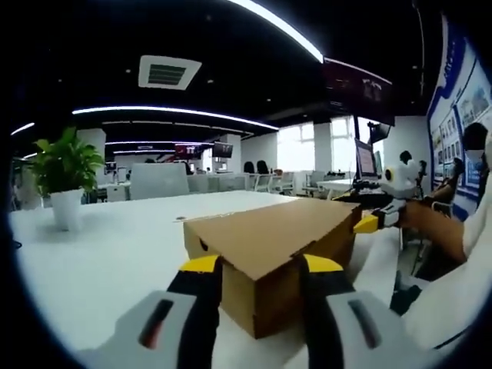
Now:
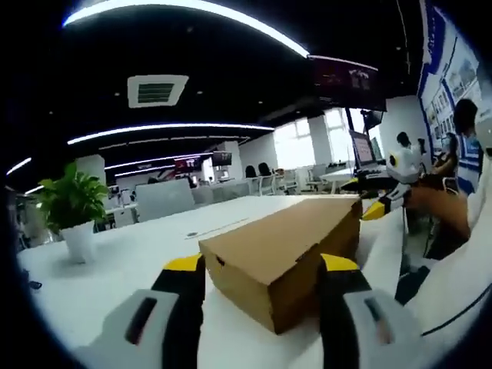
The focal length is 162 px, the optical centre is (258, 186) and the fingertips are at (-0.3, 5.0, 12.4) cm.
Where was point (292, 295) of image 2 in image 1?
[280, 296]
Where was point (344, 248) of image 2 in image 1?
[339, 255]
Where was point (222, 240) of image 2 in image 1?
[209, 225]
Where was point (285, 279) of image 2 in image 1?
[275, 276]
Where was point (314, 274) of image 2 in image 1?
[297, 275]
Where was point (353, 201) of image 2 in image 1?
[353, 205]
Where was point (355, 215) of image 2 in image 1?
[354, 220]
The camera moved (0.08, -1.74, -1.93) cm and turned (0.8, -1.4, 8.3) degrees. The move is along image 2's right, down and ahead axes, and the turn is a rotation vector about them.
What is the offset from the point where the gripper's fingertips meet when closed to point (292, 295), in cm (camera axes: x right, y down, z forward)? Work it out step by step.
In image 1: (280, 296)
Lens distortion: too large to triangulate
Depth: about 13.6 cm
Right of the camera: about 3.5 cm
Down from the camera: about 11.1 cm
From the fingertips = (right, down, depth) - fingertips = (3.5, 11.1, 13.6) - (-0.3, 5.0, 12.4) = (3.8, 6.1, 1.2) cm
Between the fingers? no
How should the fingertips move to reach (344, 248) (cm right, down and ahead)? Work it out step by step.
In image 1: (339, 255)
Lens distortion: too large to triangulate
Depth: about 22.6 cm
Right of the camera: about 14.3 cm
Down from the camera: about 10.2 cm
From the fingertips = (right, down, depth) - fingertips = (14.3, 10.2, 22.6) - (-0.3, 5.0, 12.4) = (14.6, 5.2, 10.2) cm
Between the fingers? no
